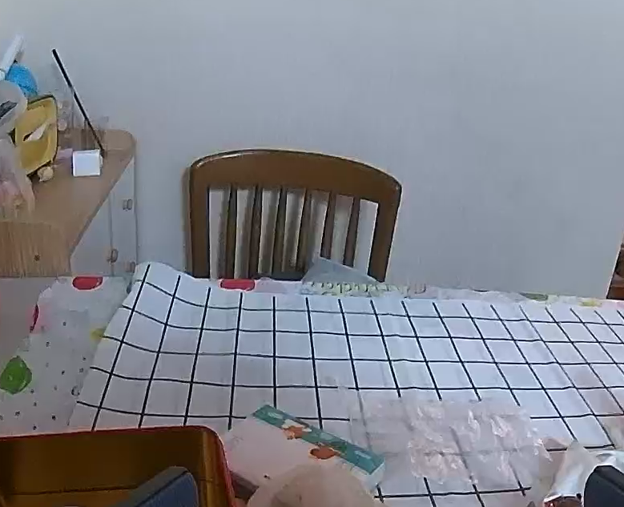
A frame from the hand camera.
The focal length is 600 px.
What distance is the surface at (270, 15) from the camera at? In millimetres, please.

Roughly 1215 mm from the viewpoint.

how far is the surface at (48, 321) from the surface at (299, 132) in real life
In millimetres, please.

My estimate is 837 mm.

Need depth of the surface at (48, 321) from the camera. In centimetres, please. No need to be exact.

The surface at (48, 321) sits about 60 cm away.

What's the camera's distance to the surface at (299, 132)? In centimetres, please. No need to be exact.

The depth is 132 cm.

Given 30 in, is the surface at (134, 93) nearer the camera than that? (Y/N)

N

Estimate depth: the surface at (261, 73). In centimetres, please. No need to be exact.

About 126 cm from the camera.

